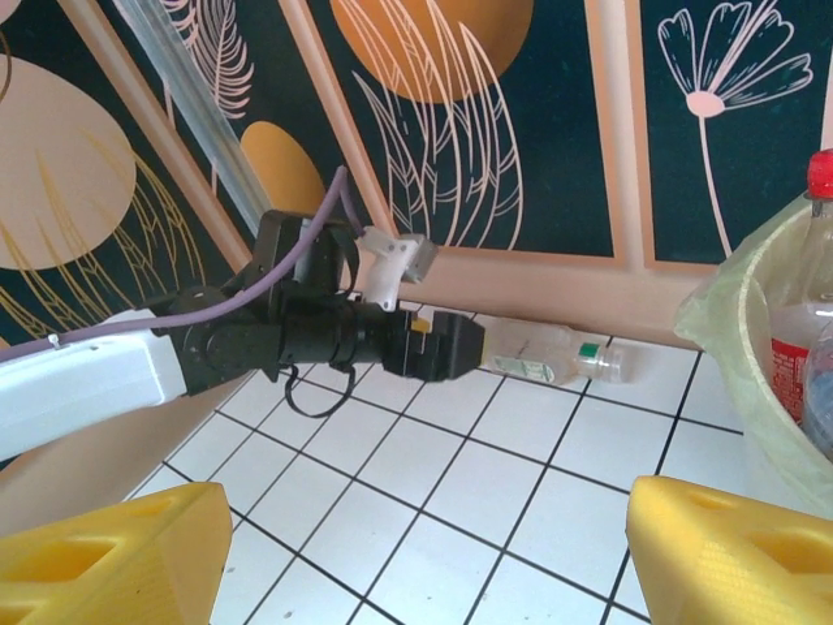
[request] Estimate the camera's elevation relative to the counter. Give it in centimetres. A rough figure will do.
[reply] The lens's height over the counter is 47 cm.
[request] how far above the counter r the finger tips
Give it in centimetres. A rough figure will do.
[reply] The tool tip's height over the counter is 39 cm.
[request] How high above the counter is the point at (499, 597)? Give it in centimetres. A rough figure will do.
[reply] The point at (499, 597) is 0 cm above the counter.
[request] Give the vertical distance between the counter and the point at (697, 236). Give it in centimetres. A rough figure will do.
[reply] The point at (697, 236) is 15 cm above the counter.
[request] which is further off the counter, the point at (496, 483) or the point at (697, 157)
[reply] The one that's higher is the point at (697, 157).
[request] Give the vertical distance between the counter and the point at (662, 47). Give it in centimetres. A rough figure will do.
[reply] The point at (662, 47) is 33 cm above the counter.
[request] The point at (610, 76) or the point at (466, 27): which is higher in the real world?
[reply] The one that's higher is the point at (466, 27).
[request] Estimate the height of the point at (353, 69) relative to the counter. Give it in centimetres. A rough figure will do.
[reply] Relative to the counter, the height of the point at (353, 69) is 36 cm.
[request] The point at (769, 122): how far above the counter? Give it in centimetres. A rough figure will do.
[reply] The point at (769, 122) is 26 cm above the counter.
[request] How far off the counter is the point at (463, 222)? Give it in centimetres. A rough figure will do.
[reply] Relative to the counter, the height of the point at (463, 222) is 15 cm.
